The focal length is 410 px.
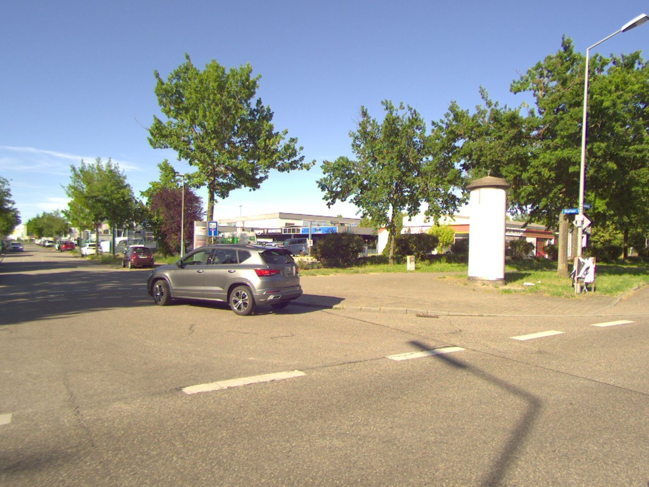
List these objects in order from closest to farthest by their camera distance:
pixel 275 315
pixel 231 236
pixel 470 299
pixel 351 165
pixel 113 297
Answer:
pixel 275 315
pixel 113 297
pixel 470 299
pixel 351 165
pixel 231 236

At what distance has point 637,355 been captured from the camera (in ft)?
20.8

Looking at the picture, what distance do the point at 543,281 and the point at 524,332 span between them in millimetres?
10709

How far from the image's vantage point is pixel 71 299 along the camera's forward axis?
34.5ft

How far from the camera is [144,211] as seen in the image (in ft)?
116

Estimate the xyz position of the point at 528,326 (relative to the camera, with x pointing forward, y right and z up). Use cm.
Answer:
(854, 410, -160)

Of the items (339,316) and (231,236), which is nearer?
(339,316)

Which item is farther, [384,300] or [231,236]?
[231,236]

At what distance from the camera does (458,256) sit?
30.9 m

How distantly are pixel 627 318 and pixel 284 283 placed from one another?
7974 mm

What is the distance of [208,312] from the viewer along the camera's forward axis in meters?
9.17

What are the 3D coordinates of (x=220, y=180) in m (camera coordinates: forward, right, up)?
(20.29, -5.22, 3.00)

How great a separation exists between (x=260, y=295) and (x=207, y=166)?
41.0 ft

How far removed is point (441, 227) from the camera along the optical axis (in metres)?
45.4

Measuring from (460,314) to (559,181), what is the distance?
48.3 feet

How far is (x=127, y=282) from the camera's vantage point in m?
15.8

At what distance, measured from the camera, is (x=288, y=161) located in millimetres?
19202

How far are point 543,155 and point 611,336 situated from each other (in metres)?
13.0

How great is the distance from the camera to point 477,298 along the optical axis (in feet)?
40.4

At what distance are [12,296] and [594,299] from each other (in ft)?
56.7

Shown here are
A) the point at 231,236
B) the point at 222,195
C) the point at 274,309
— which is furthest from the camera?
the point at 231,236

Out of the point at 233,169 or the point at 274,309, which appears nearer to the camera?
the point at 274,309

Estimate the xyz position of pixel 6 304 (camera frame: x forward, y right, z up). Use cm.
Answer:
(957, -778, -144)
